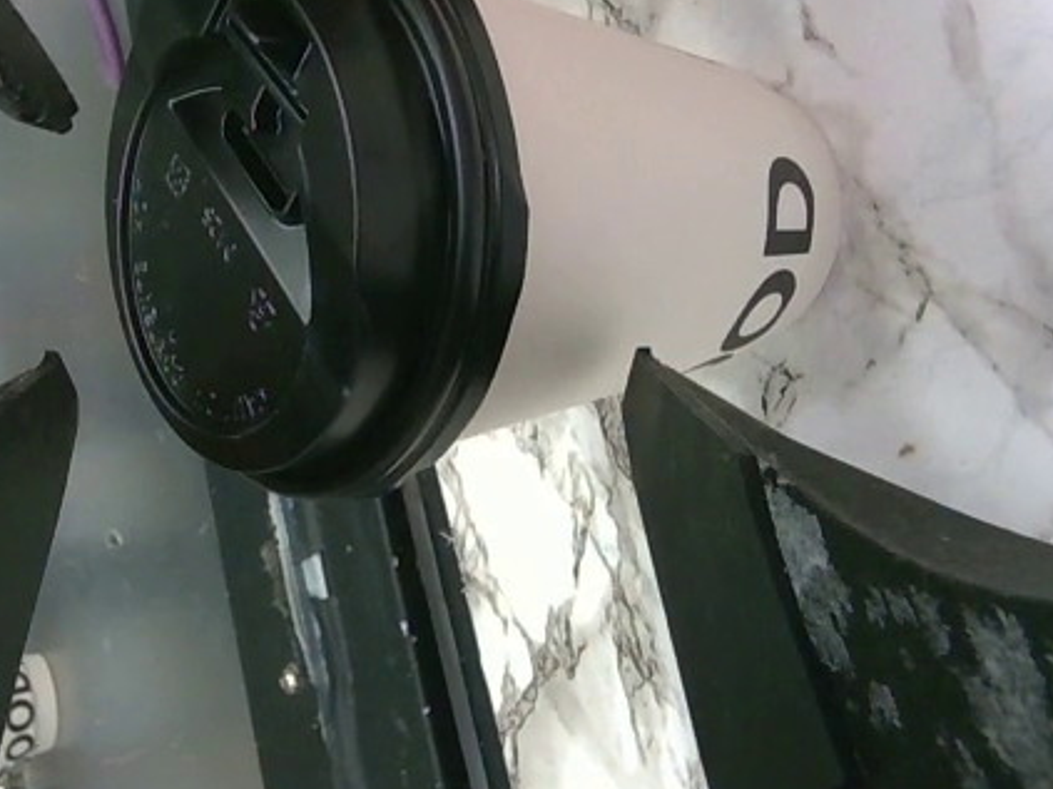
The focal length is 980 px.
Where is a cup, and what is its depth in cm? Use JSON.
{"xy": [414, 197], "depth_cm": 12.0}
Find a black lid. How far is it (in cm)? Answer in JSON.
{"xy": [319, 210], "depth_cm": 12.4}
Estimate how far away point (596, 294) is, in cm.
14.1
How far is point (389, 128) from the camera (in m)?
0.12
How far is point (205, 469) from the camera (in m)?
0.43
